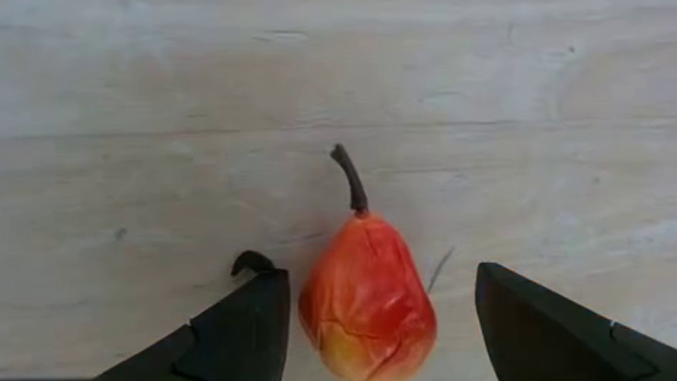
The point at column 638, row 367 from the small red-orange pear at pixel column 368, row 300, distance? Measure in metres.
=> 0.046
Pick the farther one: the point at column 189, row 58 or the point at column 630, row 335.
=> point at column 189, row 58
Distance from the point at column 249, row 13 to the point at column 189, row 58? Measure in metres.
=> 0.015
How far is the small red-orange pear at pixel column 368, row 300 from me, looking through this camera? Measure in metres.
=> 0.092
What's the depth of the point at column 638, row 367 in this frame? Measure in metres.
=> 0.060
